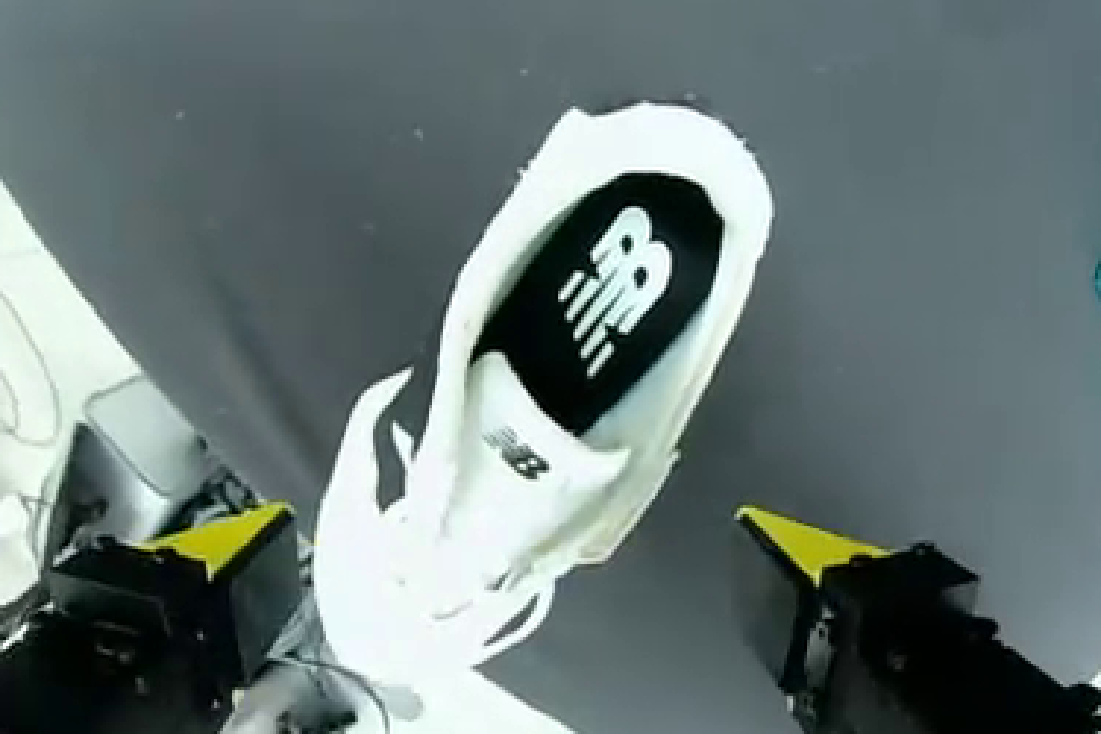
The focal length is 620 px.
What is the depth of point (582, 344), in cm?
22.8
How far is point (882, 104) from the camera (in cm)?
24.1
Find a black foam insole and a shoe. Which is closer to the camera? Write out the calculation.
Black foam insole: at (615, 283), depth ≈ 22.2 cm
Shoe: at (503, 459), depth ≈ 18.2 cm
Depths: 18.2 < 22.2
Closer: shoe
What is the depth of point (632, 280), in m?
0.22
